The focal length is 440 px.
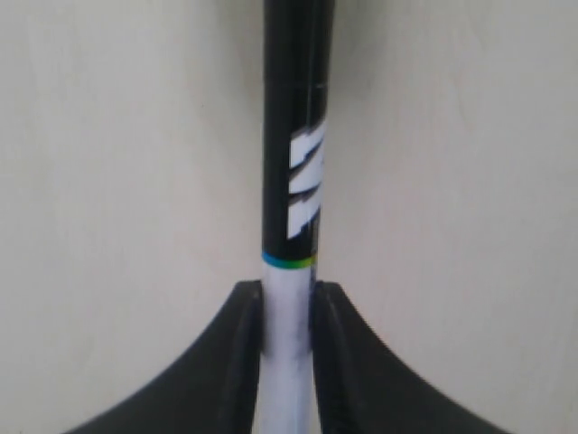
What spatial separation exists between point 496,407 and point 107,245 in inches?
7.20

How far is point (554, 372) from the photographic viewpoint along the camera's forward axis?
18.7 cm

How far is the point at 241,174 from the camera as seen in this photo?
0.551ft

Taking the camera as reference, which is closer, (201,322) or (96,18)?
(96,18)

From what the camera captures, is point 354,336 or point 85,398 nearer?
point 354,336

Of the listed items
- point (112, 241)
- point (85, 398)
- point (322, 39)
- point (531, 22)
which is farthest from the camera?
point (85, 398)

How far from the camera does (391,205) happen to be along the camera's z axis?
166mm

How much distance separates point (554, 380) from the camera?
18.8 centimetres

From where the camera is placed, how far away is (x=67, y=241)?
19.0 centimetres

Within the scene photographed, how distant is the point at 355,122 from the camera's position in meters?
0.15

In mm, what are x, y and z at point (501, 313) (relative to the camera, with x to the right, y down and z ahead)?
(85, 46, 179)

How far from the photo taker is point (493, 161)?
0.507 feet

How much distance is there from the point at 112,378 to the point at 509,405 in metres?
0.18

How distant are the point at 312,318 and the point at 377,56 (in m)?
0.09

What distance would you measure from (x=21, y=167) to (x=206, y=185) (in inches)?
2.96

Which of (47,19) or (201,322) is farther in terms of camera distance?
(201,322)

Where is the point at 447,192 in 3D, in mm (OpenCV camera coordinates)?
(58, -2, 161)

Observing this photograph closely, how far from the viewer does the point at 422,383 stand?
0.07 m

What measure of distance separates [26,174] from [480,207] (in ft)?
0.57

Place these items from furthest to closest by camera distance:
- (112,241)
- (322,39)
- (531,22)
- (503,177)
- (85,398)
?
(85,398), (112,241), (503,177), (531,22), (322,39)

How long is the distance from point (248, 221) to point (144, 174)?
0.144 feet

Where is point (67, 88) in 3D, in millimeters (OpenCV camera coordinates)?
(-80, -39, 163)

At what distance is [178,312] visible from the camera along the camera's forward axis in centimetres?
19.8
